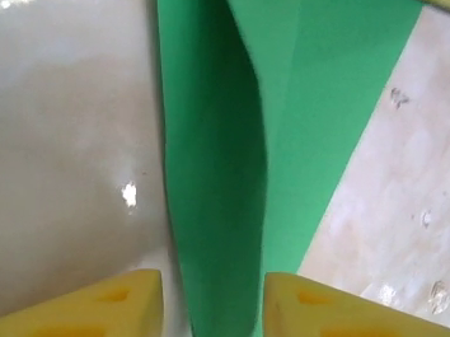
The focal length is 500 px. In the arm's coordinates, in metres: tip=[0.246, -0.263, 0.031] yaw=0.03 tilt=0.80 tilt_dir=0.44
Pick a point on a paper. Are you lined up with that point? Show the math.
Paper: at (233, 122)
Spot straight below the gripper: (172, 271)
Offset right in the image ≈ 0.017 m
Offset up in the image ≈ 0.029 m
Image right, in the arm's axes = (cos(yaw), sin(yaw)) = (cos(0.03), sin(0.03)) = (1.000, 0.030)
Image up, in the arm's axes = (-sin(yaw), cos(yaw)) = (-0.030, 1.000)
Move = offset right × image right + offset up × image up = 0.017 × (1.000, 0.030) + 0.029 × (-0.030, 1.000) = (0.016, 0.030) m
New position = tip + move = (0.246, -0.263) + (0.016, 0.030) = (0.262, -0.233) m
Distance to move = √(0.016² + 0.030²) = 0.034 m
Lined up (within 0.02 m)? 0.034 ≥ 0.02, so no
